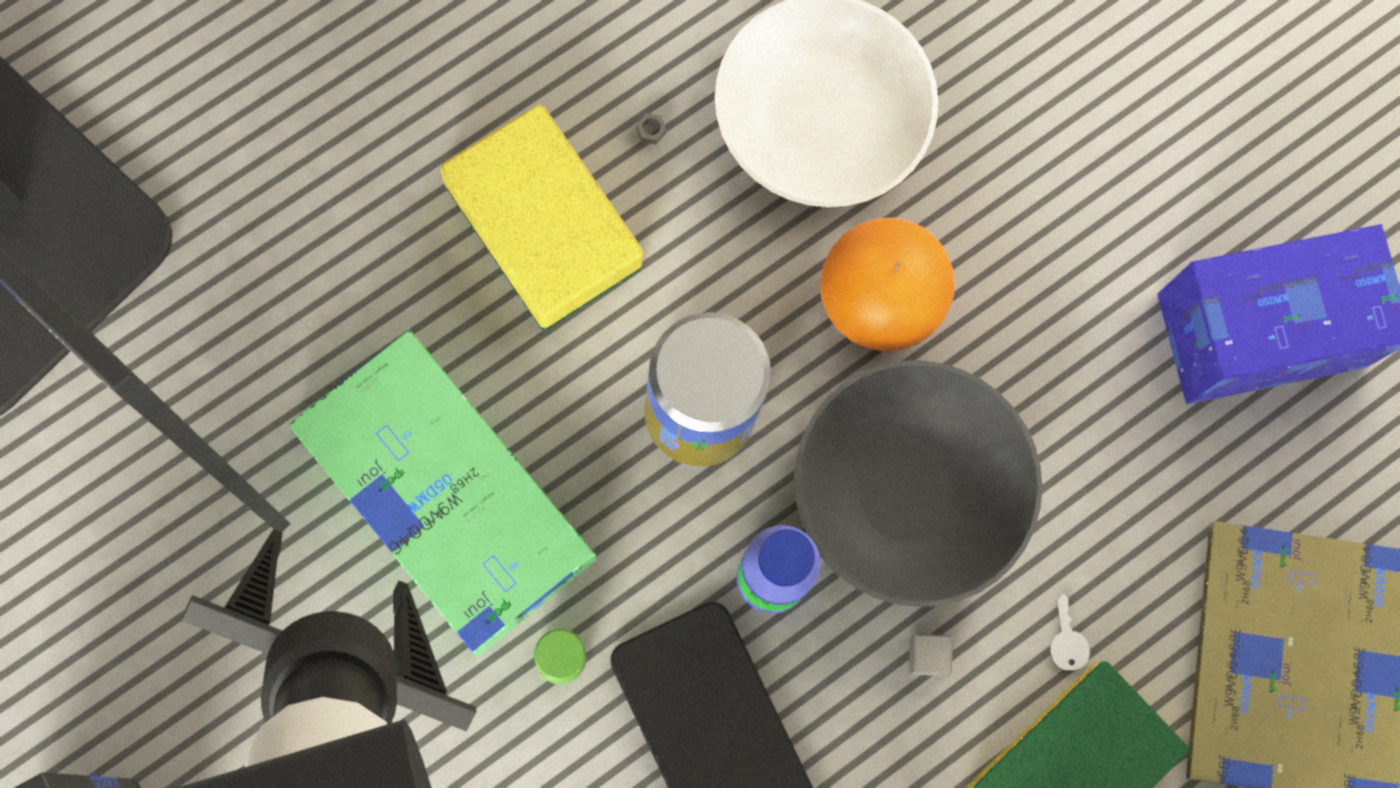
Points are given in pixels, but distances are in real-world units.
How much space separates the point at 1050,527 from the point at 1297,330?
18.3 centimetres

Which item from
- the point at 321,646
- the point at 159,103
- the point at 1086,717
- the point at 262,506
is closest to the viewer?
the point at 321,646

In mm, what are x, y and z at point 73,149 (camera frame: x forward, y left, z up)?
(1224, 376, 147)

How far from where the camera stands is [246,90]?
4.092 ft

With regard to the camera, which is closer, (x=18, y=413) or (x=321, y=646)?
(x=321, y=646)

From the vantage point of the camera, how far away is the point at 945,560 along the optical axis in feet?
3.93

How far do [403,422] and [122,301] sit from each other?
0.627 feet

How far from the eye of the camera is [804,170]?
49.14 inches

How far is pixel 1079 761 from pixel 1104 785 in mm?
19

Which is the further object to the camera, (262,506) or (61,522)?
(61,522)

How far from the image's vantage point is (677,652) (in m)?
1.18

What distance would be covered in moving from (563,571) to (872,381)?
0.690 feet

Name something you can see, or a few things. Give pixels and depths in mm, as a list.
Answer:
- box (1282, 313): 1170 mm
- bowl (826, 101): 1259 mm

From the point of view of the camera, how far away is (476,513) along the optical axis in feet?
3.83

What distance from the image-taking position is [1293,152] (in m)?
1.27

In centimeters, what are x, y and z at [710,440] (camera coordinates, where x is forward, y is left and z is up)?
(112.5, -0.6, -2.6)

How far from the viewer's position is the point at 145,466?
1.20m

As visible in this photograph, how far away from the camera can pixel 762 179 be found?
1221 mm
